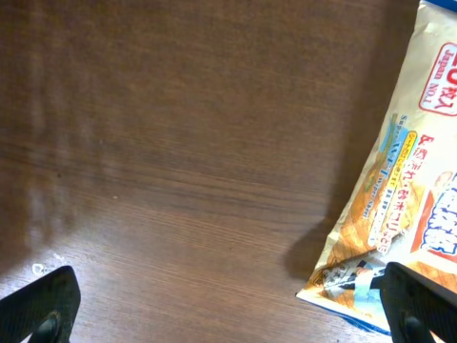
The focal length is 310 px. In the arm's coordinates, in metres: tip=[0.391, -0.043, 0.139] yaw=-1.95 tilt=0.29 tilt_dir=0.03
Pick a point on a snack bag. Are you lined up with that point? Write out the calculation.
Snack bag: pixel (439, 212)
Going straight down, the gripper lands at: (254, 181)
Error right in the picture ≈ 0.119 m
Error up in the picture ≈ -0.009 m
Picture right, in the arm's axes = (cos(yaw), sin(yaw)) = (cos(-1.95), sin(-1.95)) = (-0.370, -0.929)
Picture up, in the arm's axes = (-sin(yaw), cos(yaw)) = (0.929, -0.370)
Move = error right × picture right + error up × picture up = 0.119 × (-0.370, -0.929) + (-0.009) × (0.929, -0.370) = (-0.052, -0.107) m
New position = tip + move = (0.391, -0.043) + (-0.052, -0.107) = (0.339, -0.150) m
Distance to move = √((-0.052)² + (-0.107)²) = 0.119 m
Lined up (within 0.02 m)? 0.119 ≥ 0.02, so no
